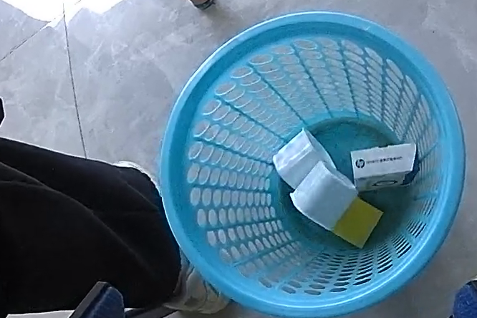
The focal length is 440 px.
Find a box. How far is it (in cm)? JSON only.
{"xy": [388, 166], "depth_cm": 48.7}
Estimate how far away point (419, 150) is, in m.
0.48
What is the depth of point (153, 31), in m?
0.73
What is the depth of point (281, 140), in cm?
61.2
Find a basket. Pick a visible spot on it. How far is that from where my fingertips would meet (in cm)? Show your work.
Where the fingertips would meet: pixel (291, 290), depth ≈ 12.9 cm
Basket: pixel (336, 76), depth ≈ 49.2 cm
Ahead = object depth - fingertip depth = 49.2 - 12.9 = 36.3 cm
Right of the fingertips ≈ 5.3 cm
Down from the fingertips ≈ -14.1 cm
Total distance = √(ahead² + right² + down²) = √(36.3² + 5.3² + (-14.1)²) = 39.3 cm
